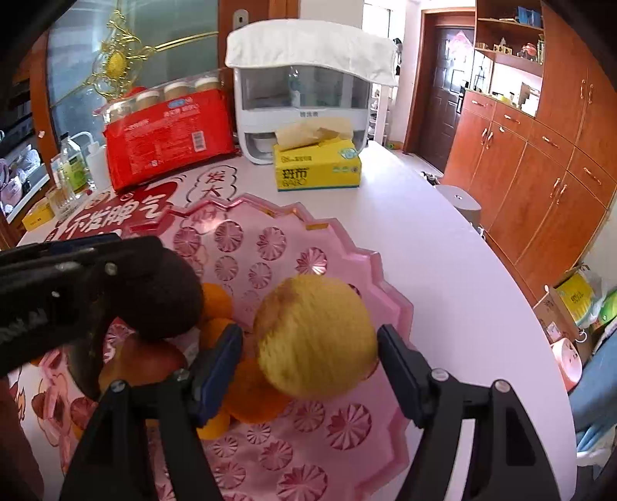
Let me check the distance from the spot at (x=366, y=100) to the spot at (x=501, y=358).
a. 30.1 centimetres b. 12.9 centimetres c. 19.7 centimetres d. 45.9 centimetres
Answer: d.
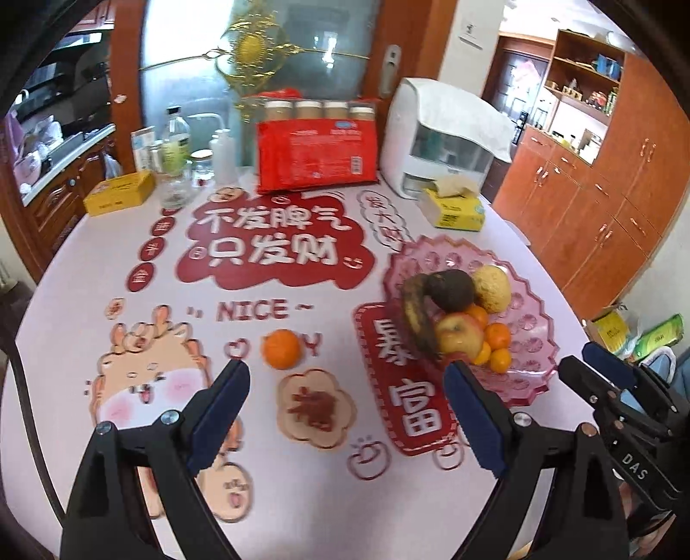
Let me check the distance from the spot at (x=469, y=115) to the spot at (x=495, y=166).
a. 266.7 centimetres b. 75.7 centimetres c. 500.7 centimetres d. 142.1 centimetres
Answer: a.
